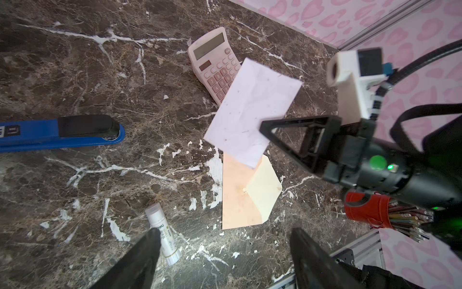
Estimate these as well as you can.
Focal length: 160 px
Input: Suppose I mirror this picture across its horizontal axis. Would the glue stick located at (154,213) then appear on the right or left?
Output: left
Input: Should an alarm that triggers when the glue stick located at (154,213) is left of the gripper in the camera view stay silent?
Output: no
